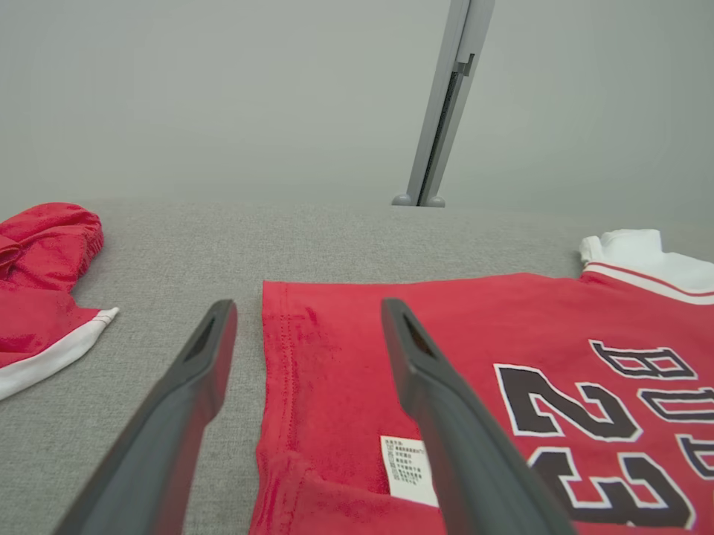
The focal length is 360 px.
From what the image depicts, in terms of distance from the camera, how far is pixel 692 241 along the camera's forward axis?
0.48m

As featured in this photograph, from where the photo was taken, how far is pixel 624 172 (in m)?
0.81

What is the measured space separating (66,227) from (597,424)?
0.38m

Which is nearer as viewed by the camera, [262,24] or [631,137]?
[262,24]

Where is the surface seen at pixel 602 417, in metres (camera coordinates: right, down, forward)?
(0.144, 0.088, 0.220)

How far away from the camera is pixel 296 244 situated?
33.9 centimetres

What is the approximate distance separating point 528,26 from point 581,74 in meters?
0.14

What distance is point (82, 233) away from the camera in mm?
257

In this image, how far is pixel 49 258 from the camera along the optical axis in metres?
0.24

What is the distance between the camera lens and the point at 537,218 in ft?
1.52

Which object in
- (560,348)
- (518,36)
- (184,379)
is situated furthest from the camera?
(518,36)

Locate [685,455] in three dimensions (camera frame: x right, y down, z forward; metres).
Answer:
(0.183, 0.105, 0.208)

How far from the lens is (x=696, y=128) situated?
775mm

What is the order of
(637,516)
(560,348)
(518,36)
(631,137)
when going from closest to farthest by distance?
(637,516)
(560,348)
(518,36)
(631,137)

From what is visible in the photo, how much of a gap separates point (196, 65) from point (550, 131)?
2.166 feet

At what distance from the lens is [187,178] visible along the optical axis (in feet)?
2.30

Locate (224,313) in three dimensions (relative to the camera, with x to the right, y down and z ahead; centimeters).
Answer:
(-3.5, 1.2, 9.2)

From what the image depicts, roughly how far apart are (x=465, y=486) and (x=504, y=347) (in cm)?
20.7

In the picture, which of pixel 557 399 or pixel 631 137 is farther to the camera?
pixel 631 137

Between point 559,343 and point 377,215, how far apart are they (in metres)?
0.23

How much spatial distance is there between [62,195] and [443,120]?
777 mm

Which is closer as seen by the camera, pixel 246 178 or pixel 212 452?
pixel 212 452

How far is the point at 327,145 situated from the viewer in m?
0.71
